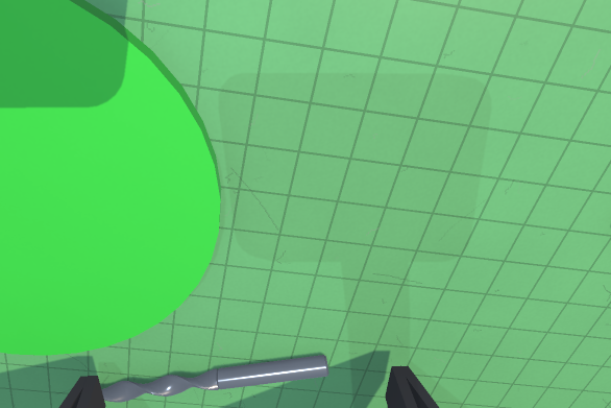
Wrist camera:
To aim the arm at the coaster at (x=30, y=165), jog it 0.041 metres left and 0.063 metres up.
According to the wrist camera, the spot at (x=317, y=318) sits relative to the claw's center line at 0.016 metres up.
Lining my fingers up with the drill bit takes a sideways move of 0.006 metres left.
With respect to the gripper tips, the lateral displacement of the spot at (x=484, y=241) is 0.054 metres right.
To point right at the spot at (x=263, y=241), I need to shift 0.004 metres right and 0.041 metres up.
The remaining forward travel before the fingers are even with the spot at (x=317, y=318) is 0.007 metres.
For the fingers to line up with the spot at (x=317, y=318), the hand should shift 0.018 metres right.
